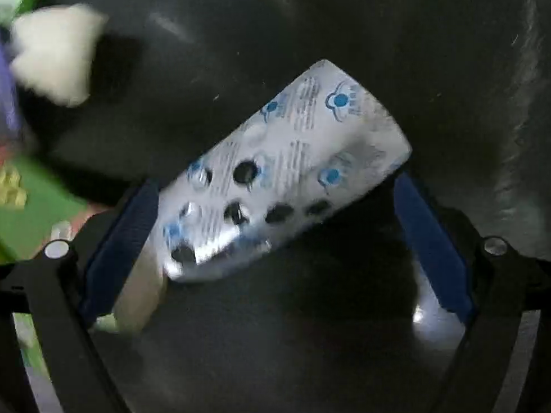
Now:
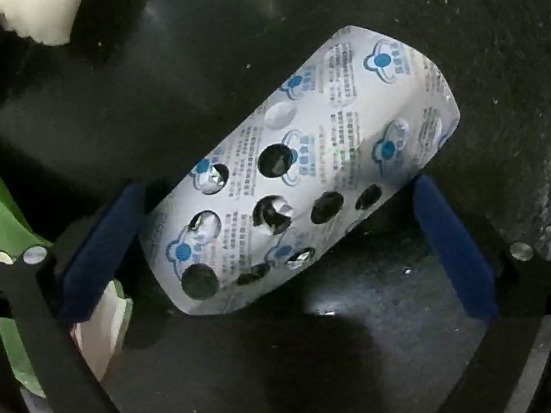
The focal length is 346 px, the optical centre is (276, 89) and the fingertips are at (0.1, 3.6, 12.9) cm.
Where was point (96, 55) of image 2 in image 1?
[113, 99]
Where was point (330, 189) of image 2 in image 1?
[281, 202]
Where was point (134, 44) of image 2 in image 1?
[142, 85]
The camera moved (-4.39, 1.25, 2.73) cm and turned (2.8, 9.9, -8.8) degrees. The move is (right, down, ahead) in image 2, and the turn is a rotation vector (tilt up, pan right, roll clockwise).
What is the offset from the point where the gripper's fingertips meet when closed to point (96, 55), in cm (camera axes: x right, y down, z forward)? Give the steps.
Same point in image 1: (113, 99)
Lens distortion: noticeable, but triangulation still works here
Without the rotation = (113, 99) rotated by (-2.8, -9.9, 8.8) degrees = (32, 85)
Disparity in x = 32 - 96 = -64 px
Pixels from centre = 32 - 276 = -244 px
Depth = (focal length * move right - pixels from centre * move ahead) / disparity = (346 * (-4.39) - (-244) * 2.73) / (-64) = (-1518.94 - (-666.12)) / (-64) = -852.82 / (-64) = 13.3 cm
Right of the camera ~ -7.7 cm
Down from the camera ~ -1.4 cm
From the fingertips = (right, down, depth) - fingertips = (-7.7, -1.4, 13.3) - (0.1, 3.6, 12.9) = (-7.8, -5.0, 0.4) cm
Between the fingers? no
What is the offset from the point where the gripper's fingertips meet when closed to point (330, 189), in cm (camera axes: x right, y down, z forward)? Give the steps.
Same point in image 1: (281, 202)
Lens distortion: small
Without the rotation = (281, 202) rotated by (-2.8, -9.9, 8.8) degrees = (201, 218)
Disparity in x = 201 - 330 = -129 px
Pixels from centre = 201 - 276 = -75 px
Depth = (focal length * move right - pixels from centre * move ahead) / disparity = (346 * (-4.39) - (-75) * 2.73) / (-129) = (-1518.94 - (-204.75)) / (-129) = -1314.19 / (-129) = 10.2 cm
Right of the camera ~ 1.7 cm
Down from the camera ~ 3.1 cm
From the fingertips = (right, down, depth) - fingertips = (1.7, 3.1, 10.2) - (0.1, 3.6, 12.9) = (1.6, -0.5, -2.7) cm
Between the fingers? maybe
